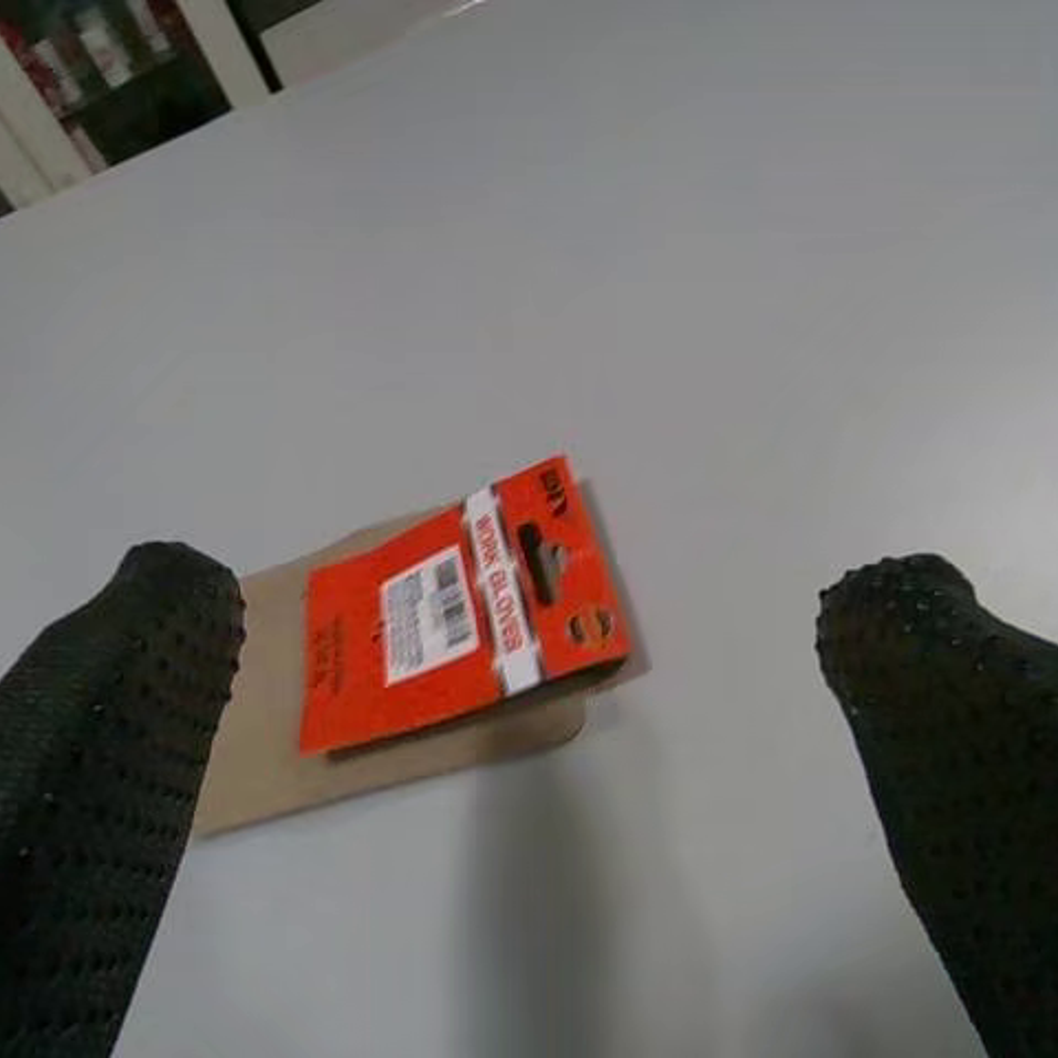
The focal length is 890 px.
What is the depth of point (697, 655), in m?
0.166
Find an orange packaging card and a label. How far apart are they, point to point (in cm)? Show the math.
Orange packaging card: at (483, 605), depth ≈ 18.7 cm
Label: at (428, 618), depth ≈ 19.1 cm
Offset across the image ≈ 1.2 cm
Depth offset = 19.1 - 18.7 = 0.4 cm
Distance = √(offset across the image² + depth offset²) = √(1.2² + 0.4²) = 1.3 cm
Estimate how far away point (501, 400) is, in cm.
24.3
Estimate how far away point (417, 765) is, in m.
0.172
